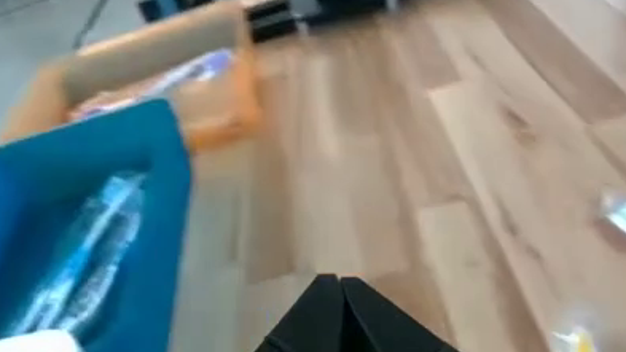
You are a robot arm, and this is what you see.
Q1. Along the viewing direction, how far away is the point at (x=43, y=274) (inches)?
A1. Around 16.1 inches

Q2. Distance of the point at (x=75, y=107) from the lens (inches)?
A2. Around 24.8 inches

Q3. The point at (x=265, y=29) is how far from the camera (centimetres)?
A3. Around 64.6 centimetres

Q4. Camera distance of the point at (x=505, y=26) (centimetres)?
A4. Around 52.1 centimetres

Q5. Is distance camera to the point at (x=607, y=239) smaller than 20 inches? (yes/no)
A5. Yes

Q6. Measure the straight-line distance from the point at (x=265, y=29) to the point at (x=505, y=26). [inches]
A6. Around 11.0 inches

